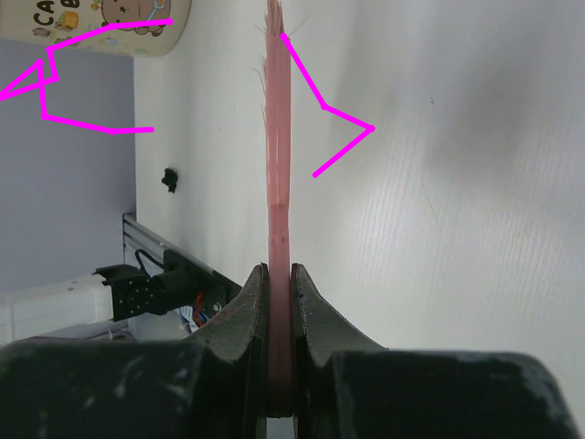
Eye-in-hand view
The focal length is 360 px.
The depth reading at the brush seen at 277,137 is 0.14 m.
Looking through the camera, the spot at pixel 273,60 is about 0.14 m away.
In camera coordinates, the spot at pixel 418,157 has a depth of 0.31 m.
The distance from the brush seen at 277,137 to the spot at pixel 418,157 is 0.21 m.
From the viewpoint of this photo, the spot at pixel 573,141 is 0.24 m away.
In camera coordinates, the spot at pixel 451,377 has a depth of 0.03 m.
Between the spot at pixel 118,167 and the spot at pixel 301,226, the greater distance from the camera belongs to the spot at pixel 118,167.
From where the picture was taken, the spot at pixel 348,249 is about 0.38 m away.
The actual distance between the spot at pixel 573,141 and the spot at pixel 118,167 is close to 0.79 m.
